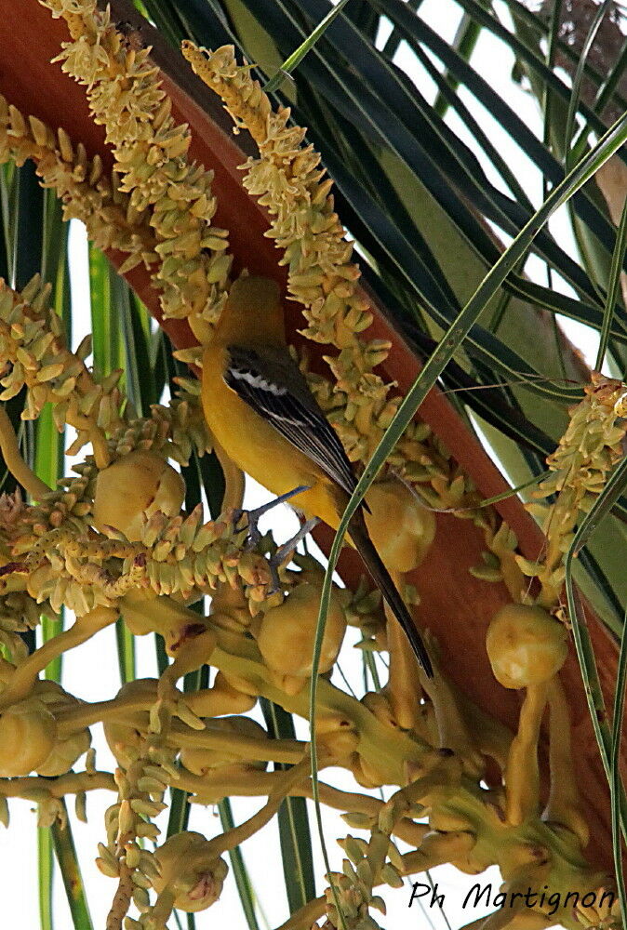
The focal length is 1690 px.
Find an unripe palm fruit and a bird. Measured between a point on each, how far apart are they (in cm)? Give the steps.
Unripe palm fruit: pixel (300, 632), depth: about 62.7 cm
Bird: pixel (285, 426), depth: about 75.9 cm
Offset in the image plane: about 8.0 cm
Depth offset = 75.9 - 62.7 = 13.2 cm
Straight-line distance = sqrt(offset in the image plane^2 + depth offset^2) = sqrt(8.0^2 + 13.2^2) = 15.4 cm
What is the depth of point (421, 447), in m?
0.656
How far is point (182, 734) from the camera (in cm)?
61.9
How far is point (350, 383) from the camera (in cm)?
62.8
